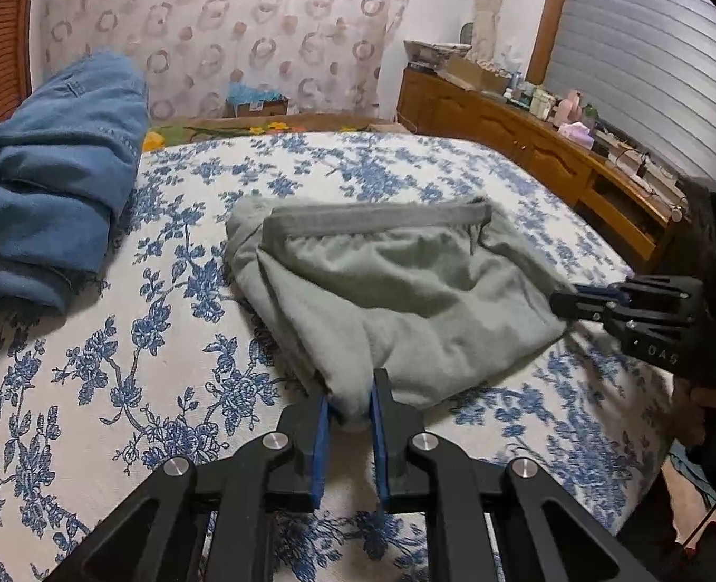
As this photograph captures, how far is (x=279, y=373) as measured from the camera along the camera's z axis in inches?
5.79

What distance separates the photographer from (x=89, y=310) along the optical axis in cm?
14.6

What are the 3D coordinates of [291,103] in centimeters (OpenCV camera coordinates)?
(-40.1, -115.7, 174.2)

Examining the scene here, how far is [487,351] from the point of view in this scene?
0.160 metres

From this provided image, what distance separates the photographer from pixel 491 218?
238 mm

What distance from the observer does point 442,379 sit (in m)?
0.142

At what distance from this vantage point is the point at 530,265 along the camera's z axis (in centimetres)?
21.1

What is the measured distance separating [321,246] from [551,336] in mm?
156

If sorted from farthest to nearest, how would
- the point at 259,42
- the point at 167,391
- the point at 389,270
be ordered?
1. the point at 259,42
2. the point at 389,270
3. the point at 167,391

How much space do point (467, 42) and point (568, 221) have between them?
210.4 centimetres

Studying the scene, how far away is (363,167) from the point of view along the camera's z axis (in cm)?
32.1

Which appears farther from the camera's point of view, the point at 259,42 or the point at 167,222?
the point at 259,42

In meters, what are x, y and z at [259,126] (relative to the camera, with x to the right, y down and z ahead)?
(-0.393, -0.664, 1.147)

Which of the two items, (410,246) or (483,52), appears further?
(483,52)

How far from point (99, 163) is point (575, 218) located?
500mm

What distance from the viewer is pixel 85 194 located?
140mm

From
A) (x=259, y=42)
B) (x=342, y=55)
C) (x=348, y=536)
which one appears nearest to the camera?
(x=348, y=536)

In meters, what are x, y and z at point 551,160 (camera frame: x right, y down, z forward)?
(0.848, -0.574, 1.160)

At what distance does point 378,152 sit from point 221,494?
0.371 meters

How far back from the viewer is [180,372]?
0.443 feet

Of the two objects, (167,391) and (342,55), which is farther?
(342,55)

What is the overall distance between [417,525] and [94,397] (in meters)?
0.159

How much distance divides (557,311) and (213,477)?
0.222 m
